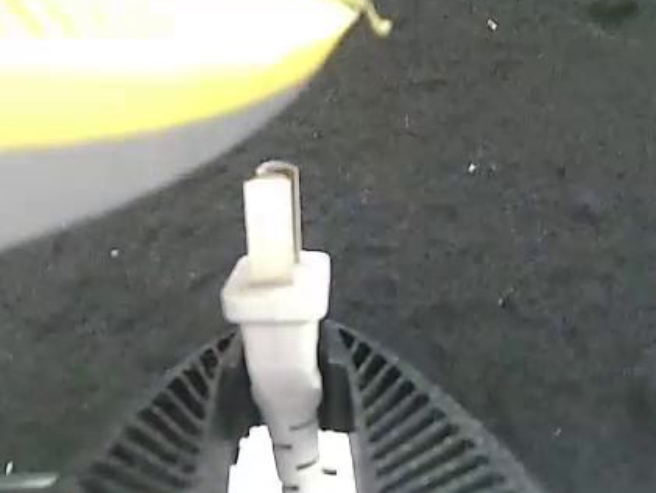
**What distance is the white two-prong plug seen at (273,298) from the camera at?
A) 0.456 m B) 0.056 m C) 0.226 m D) 0.112 m**
D

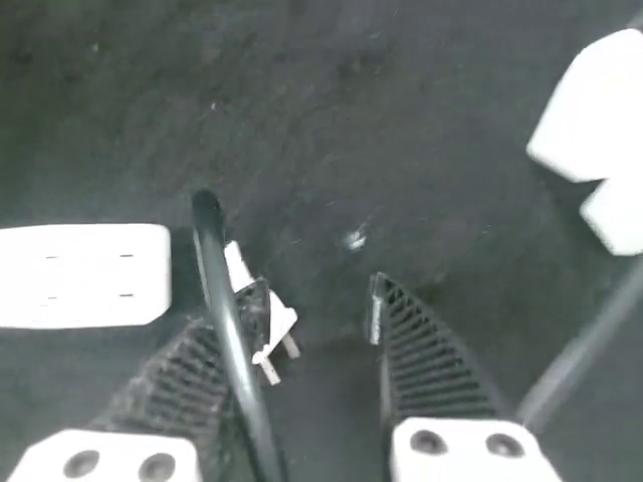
**What distance is pixel (328,426) from the camera at?
A) 0.102 m B) 0.171 m C) 0.036 m D) 0.061 m**
B

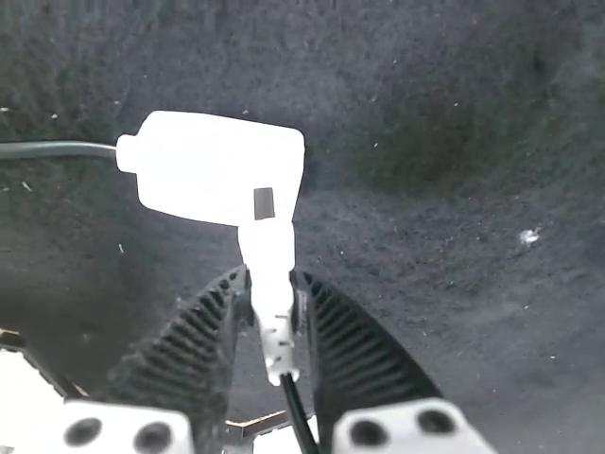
**What distance is the small white two-prong plug seen at (271,275) from the camera at?
A) 0.125 m B) 0.039 m C) 0.070 m**
A

